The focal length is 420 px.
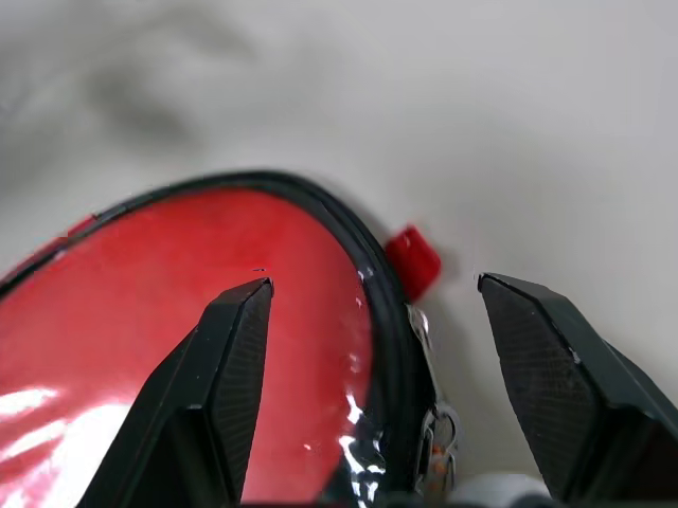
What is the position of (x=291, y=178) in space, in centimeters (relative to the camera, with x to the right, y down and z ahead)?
(-1.9, -3.4, 19.1)

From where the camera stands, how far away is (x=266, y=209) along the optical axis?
0.178 m

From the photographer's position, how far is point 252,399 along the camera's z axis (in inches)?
3.12

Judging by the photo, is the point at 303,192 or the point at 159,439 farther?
the point at 303,192

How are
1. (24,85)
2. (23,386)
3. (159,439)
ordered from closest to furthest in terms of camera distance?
(159,439) < (23,386) < (24,85)

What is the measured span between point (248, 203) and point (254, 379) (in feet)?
0.372

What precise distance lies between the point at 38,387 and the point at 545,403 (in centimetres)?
18.2

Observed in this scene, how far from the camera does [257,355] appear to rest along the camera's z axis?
0.085 metres

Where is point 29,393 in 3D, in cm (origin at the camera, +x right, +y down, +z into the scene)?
(-12.2, 5.6, 16.5)

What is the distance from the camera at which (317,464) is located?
120mm

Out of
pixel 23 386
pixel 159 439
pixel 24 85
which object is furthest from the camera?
pixel 24 85

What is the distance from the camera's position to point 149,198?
0.669 ft

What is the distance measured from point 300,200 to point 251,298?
99mm

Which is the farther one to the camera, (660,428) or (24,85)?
(24,85)

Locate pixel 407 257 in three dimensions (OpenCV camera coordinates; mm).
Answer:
(28, 1, 158)

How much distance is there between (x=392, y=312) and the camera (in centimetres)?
13.9

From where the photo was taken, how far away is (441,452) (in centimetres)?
12.0

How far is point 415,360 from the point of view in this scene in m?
0.130

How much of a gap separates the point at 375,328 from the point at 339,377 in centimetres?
1.9

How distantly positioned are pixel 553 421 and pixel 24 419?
0.184m

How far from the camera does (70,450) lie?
5.81 inches

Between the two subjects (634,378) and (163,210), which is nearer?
(634,378)

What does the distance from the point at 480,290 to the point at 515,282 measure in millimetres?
16
